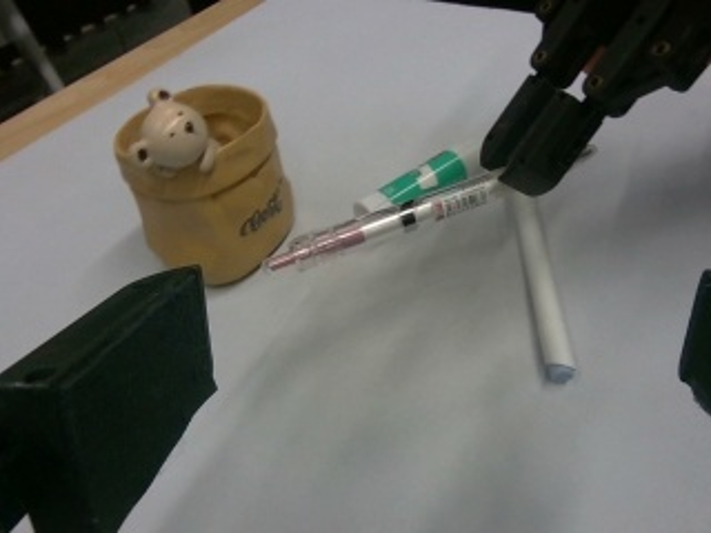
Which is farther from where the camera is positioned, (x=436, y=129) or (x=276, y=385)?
(x=436, y=129)

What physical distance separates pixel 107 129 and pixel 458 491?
1.239 feet

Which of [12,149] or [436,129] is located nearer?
[436,129]

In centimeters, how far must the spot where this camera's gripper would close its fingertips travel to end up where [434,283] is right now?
14.9

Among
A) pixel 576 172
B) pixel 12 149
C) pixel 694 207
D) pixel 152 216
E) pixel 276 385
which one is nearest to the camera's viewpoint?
pixel 276 385

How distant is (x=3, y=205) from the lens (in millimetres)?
349

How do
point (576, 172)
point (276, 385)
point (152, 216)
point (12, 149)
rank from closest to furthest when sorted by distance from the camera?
point (276, 385) < point (152, 216) < point (576, 172) < point (12, 149)

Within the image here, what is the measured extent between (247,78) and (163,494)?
35.3 centimetres

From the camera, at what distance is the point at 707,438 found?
0.187 metres

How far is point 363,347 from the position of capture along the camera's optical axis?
0.780ft

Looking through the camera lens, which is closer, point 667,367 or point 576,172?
point 667,367

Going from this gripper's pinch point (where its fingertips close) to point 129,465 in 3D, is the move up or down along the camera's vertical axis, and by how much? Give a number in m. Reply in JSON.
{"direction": "down", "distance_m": 0.020}

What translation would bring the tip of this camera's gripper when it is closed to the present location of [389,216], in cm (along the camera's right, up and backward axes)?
(-0.7, 2.7, -7.3)

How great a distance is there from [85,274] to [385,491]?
0.215 m

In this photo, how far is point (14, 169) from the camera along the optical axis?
377 millimetres

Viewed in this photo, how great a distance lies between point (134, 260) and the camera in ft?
0.975

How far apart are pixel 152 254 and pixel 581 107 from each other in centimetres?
24.6

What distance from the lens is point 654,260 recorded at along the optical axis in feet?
0.825

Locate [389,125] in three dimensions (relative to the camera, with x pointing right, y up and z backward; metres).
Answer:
(0.027, 0.108, -0.368)

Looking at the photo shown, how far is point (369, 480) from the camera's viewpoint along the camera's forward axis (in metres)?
0.195

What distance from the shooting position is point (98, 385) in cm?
6.5

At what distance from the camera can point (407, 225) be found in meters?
0.185

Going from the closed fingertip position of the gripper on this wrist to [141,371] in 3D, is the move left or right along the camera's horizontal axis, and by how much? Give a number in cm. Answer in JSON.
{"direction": "left", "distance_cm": 5.1}

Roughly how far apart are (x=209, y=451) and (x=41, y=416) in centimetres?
16.6

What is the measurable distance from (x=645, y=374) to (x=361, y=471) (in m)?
0.135

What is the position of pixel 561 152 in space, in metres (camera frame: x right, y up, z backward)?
(0.079, 0.044, -0.177)

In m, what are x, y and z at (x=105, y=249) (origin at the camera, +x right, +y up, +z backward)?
(-0.150, 0.010, -0.307)
